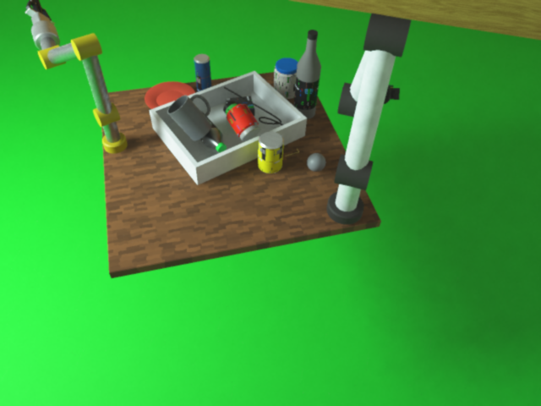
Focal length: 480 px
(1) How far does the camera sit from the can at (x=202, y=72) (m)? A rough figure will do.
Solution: approximately 1.6 m
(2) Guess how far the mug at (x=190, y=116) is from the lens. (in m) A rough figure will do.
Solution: approximately 1.4 m
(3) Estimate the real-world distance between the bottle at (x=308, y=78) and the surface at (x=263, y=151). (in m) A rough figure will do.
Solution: approximately 0.3 m
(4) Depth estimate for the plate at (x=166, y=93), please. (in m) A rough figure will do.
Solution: approximately 1.7 m
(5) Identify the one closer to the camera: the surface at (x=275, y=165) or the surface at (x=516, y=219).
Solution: the surface at (x=275, y=165)
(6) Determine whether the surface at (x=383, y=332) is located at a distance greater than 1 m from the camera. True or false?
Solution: true
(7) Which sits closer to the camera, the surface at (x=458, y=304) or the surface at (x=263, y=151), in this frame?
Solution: the surface at (x=263, y=151)
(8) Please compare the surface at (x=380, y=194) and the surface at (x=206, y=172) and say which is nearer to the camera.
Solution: the surface at (x=206, y=172)
